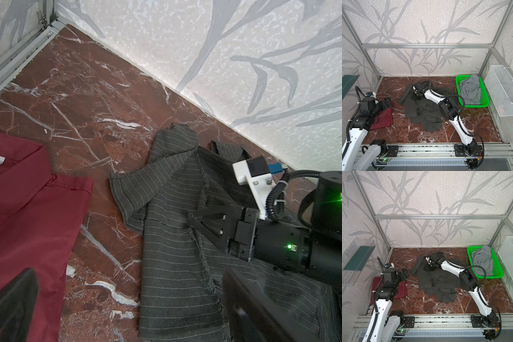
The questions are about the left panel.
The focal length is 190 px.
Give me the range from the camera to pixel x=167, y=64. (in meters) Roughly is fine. 0.53
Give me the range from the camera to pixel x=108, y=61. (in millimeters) 453
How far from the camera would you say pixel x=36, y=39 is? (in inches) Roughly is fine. 15
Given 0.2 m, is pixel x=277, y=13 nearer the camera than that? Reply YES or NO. NO
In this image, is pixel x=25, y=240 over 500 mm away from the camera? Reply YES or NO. NO
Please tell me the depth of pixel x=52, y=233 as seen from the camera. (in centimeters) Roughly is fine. 22
